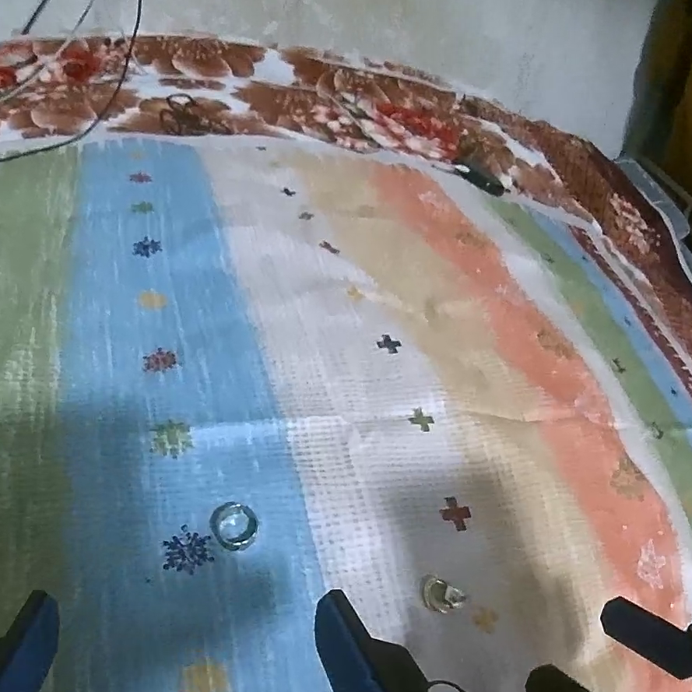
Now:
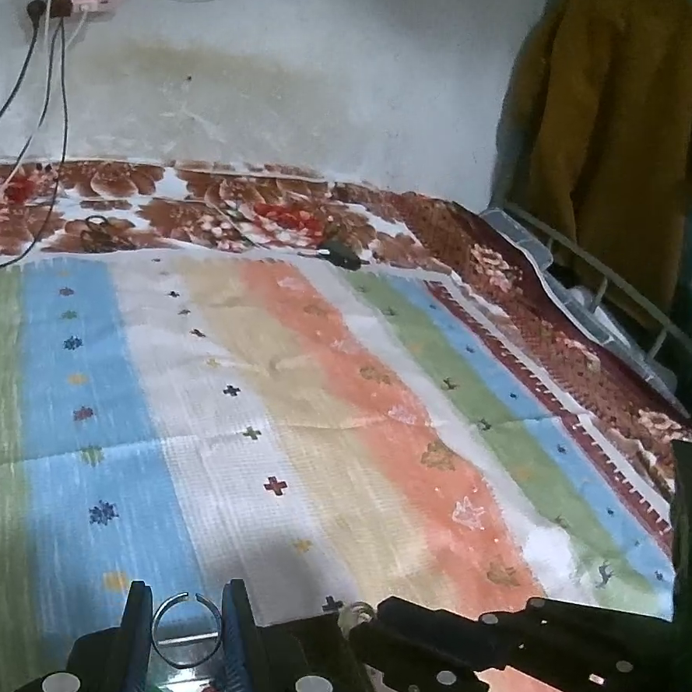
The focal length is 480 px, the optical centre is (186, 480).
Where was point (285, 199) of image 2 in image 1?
[412, 102]
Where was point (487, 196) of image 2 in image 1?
[620, 143]
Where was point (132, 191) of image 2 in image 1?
[225, 71]
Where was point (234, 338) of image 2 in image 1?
[376, 261]
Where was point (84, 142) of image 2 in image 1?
[165, 15]
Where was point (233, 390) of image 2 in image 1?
[390, 343]
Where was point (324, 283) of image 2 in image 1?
[469, 207]
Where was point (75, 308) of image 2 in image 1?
[151, 199]
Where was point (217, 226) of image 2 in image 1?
[334, 120]
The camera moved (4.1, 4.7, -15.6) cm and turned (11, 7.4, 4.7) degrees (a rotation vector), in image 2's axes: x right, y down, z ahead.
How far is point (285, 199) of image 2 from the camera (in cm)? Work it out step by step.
Same point in image 1: (412, 102)
Lens distortion: too large to triangulate
Estimated depth ~ 83.6 cm
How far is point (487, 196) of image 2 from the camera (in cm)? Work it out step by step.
Same point in image 1: (620, 143)
Lens distortion: too large to triangulate
Estimated depth ~ 98.6 cm
